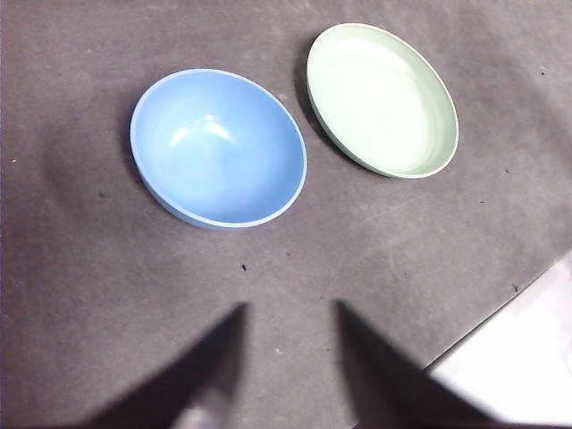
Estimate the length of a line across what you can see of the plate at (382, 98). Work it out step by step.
Actual span ~ 20.1 cm
Opposite edges: (314, 41), (448, 163)
Apparent span = sqrt((448 - 314)**2 + (163 - 41)**2) = 181 px
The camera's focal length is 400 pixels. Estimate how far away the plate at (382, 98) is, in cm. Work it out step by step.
Depth = focal length * actual span / apparent span = 400 * 20.1 / 181 = 44.4 cm
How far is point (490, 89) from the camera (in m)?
0.596
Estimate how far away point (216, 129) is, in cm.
35.9
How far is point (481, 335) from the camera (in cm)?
42.0
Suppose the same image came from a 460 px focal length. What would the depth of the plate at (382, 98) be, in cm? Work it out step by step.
Depth = focal length * actual span / apparent span = 460 * 20.1 / 181 = 51.1 cm
